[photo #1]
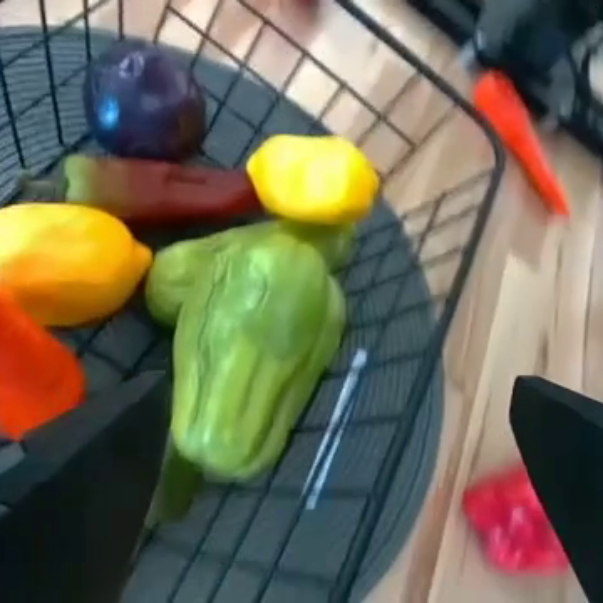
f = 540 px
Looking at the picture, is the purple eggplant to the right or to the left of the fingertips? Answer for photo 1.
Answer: left
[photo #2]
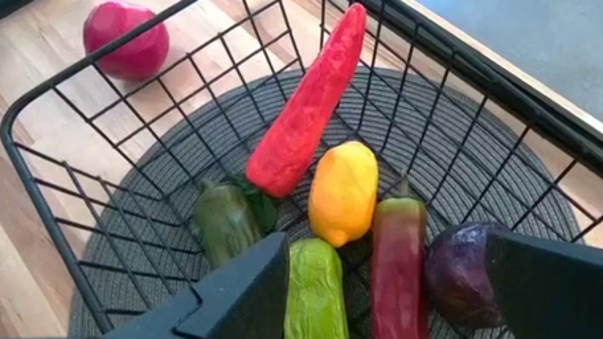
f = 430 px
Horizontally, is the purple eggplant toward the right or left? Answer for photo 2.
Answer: right
